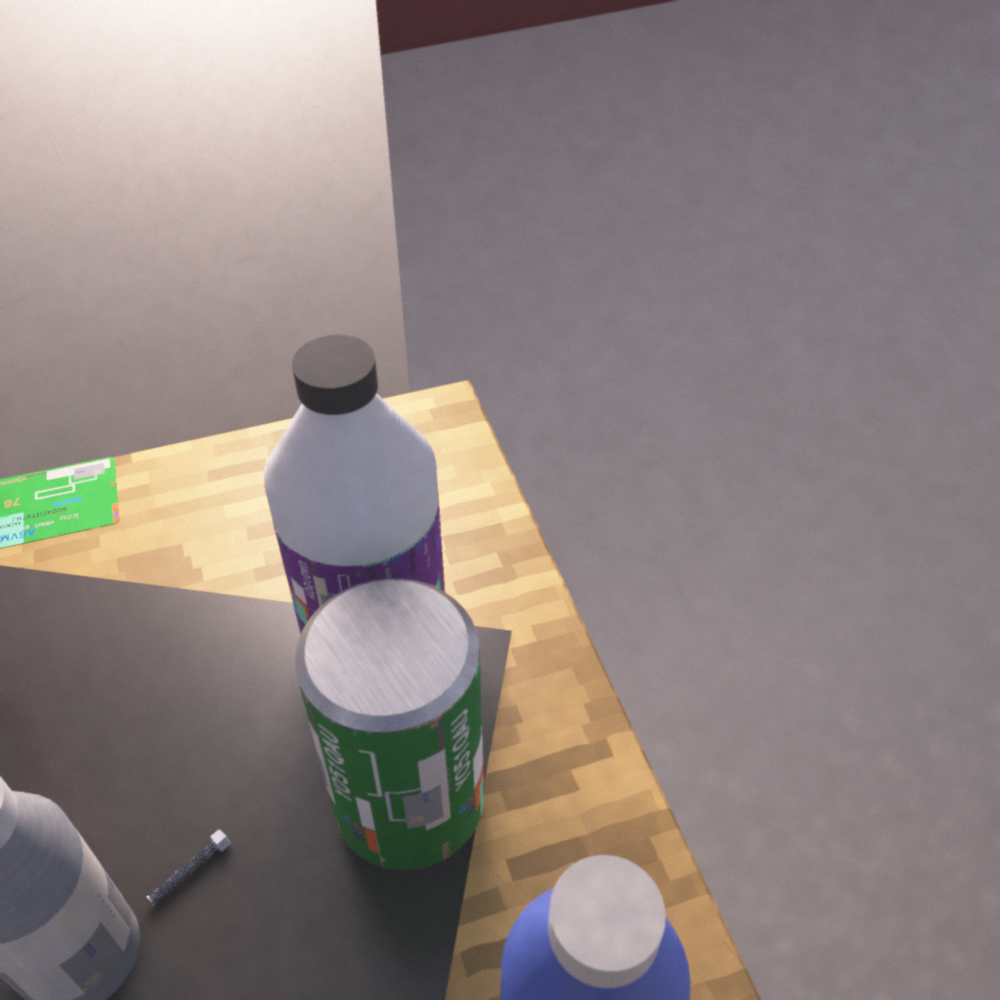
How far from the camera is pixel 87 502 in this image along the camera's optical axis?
22.78 inches

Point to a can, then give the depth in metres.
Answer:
[396, 719], 0.347 metres

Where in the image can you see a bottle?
(350, 482)

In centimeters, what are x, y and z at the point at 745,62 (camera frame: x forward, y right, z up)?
(301.1, 72.0, 128.2)

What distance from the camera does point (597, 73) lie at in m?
2.965

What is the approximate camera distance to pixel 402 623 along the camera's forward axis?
1.220ft

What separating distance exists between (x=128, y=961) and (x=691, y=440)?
164.0 centimetres

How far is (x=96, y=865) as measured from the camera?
1.232 ft

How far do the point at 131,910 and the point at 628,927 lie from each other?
24.6 centimetres

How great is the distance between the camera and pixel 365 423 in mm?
381

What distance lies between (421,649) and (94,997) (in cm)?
19.0

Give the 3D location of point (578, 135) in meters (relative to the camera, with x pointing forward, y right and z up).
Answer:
(2.721, 0.208, 0.966)

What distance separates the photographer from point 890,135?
2.718 meters

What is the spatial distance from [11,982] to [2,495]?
0.968 ft

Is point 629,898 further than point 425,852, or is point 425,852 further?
point 425,852

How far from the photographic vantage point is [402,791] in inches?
14.90

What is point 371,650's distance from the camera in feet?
1.195

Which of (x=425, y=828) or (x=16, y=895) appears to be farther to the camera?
(x=425, y=828)

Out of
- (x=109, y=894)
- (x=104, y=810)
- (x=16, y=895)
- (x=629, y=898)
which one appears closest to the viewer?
(x=629, y=898)
